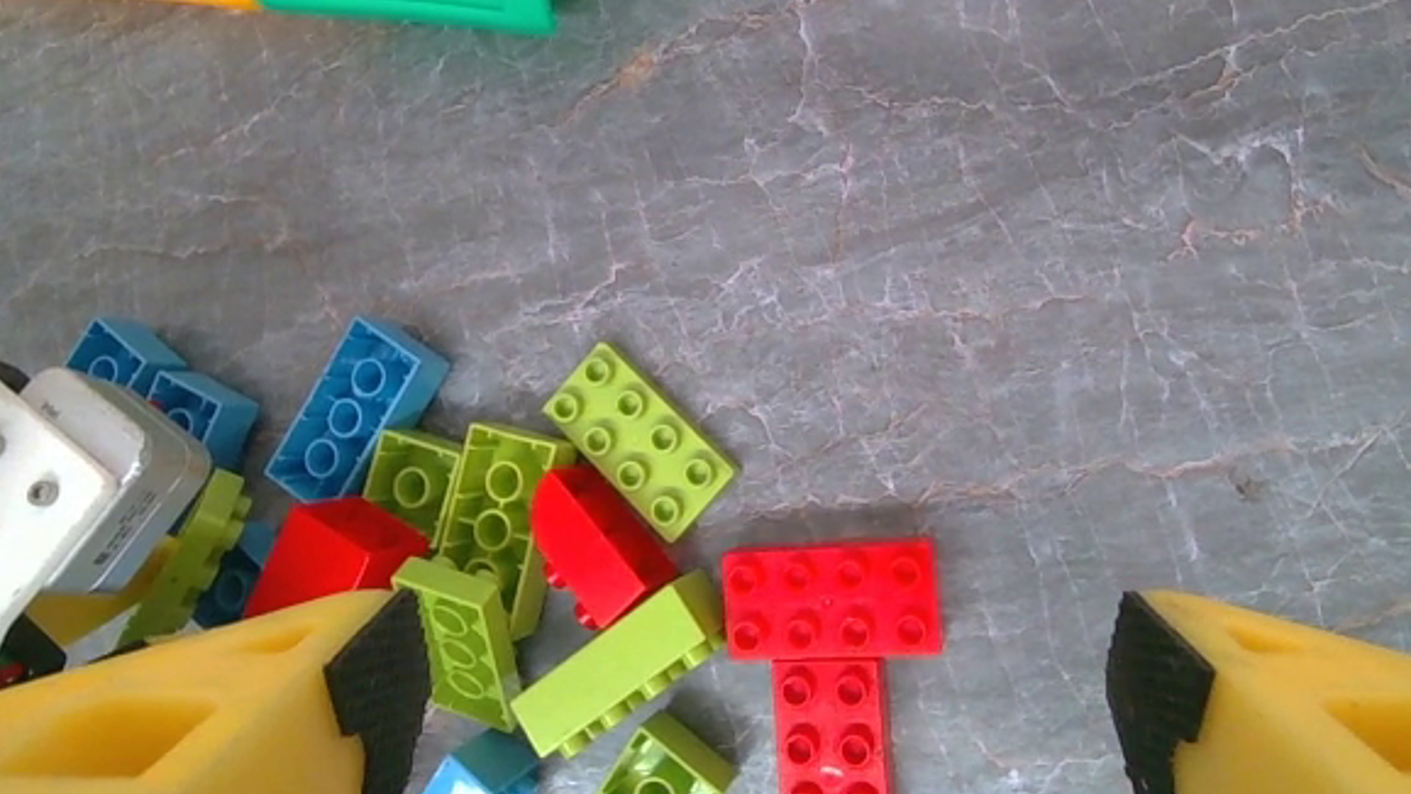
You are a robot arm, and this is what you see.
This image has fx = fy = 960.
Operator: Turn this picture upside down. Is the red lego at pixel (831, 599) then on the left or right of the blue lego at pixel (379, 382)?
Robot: Left.
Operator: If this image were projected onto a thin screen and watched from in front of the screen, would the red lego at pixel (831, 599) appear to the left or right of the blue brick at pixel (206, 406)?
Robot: Right.
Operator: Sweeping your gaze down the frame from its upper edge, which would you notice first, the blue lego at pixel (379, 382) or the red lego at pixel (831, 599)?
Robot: The blue lego.
